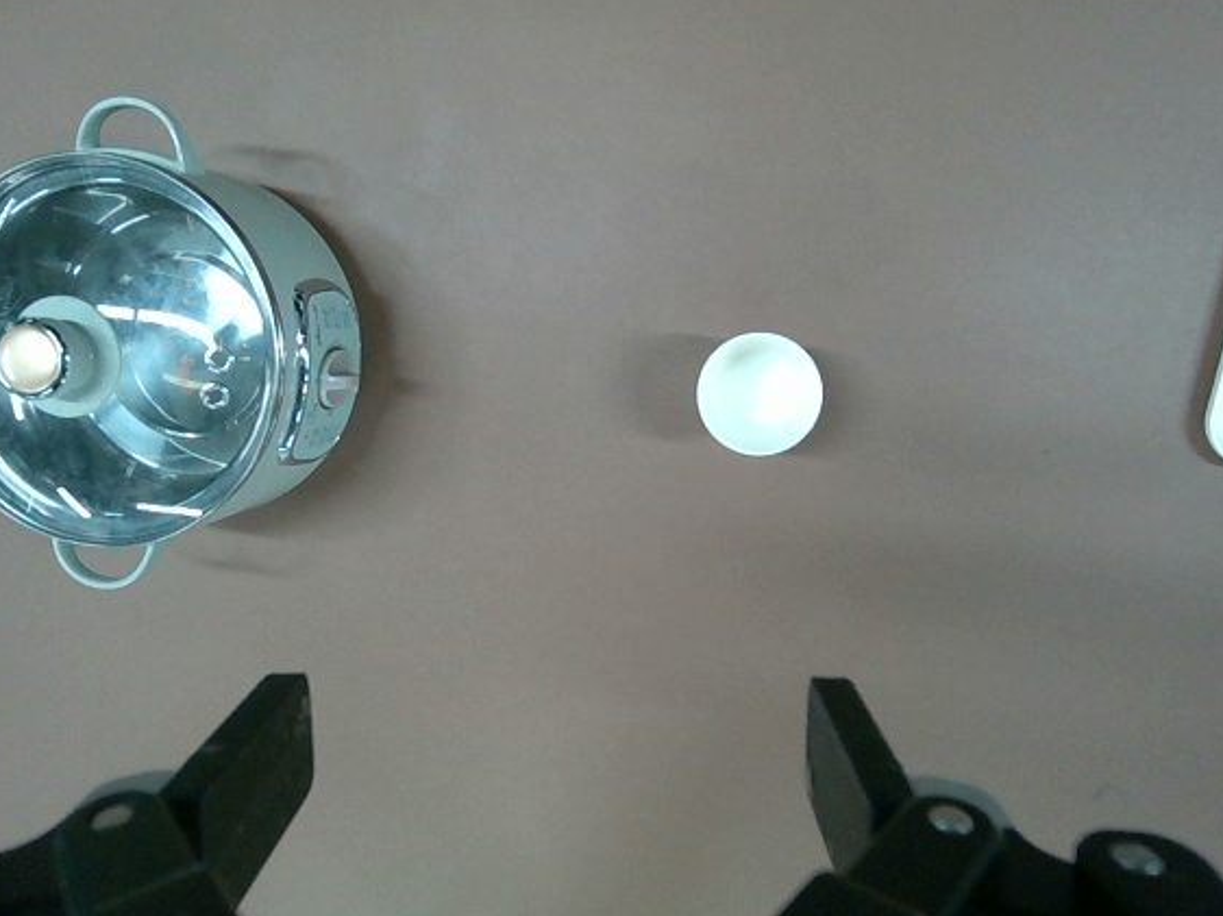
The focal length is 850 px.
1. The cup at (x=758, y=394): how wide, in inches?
about 3.1 inches
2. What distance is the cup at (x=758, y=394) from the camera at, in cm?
about 53.8 centimeters
